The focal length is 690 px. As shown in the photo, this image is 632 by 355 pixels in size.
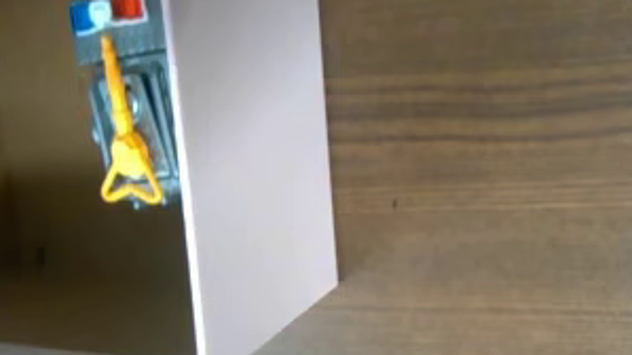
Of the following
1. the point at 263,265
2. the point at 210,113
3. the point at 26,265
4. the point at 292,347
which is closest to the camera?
the point at 210,113

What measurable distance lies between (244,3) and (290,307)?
119 mm

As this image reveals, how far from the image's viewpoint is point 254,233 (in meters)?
0.254

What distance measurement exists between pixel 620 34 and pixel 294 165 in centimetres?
13.5

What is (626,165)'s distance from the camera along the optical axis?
0.817ft

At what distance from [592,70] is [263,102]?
0.124 m

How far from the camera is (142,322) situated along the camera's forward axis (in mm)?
294

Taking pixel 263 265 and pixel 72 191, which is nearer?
pixel 263 265

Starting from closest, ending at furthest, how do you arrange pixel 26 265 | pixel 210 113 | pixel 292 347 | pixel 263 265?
1. pixel 210 113
2. pixel 263 265
3. pixel 292 347
4. pixel 26 265

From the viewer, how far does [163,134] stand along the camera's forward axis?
25.5 cm

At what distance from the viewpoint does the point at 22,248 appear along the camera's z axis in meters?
0.389

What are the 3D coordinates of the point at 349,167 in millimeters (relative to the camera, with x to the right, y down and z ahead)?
(16, -4, 299)

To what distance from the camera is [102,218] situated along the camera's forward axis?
36.1 cm

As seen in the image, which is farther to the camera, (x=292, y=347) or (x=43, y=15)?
(x=43, y=15)

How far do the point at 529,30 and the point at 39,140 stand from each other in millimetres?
252

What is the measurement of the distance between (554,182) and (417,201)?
5.8cm

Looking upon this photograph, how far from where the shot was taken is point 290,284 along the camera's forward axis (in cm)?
27.8

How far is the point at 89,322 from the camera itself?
301 mm

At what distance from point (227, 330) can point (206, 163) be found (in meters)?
0.059

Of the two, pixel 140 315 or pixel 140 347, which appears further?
pixel 140 315

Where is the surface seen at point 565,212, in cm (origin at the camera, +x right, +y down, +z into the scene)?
(9.9, 1.4, 26.2)

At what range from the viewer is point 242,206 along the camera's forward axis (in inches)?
9.74

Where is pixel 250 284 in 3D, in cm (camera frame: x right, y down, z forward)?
(-2.3, 3.9, 25.3)
